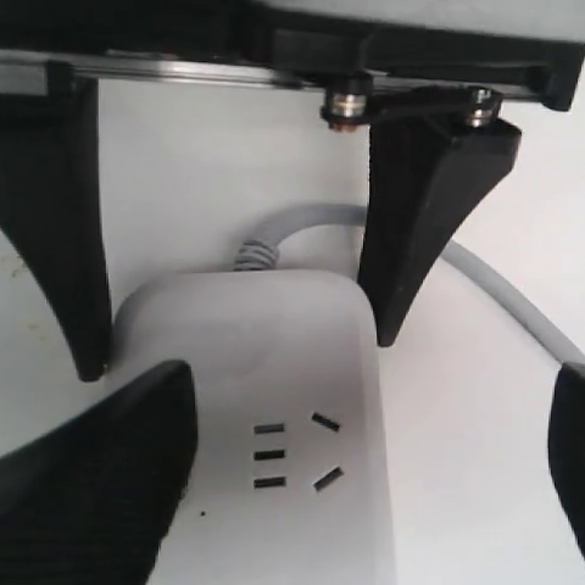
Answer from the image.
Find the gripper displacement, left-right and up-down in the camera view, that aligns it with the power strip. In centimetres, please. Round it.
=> Left 2 centimetres, down 3 centimetres
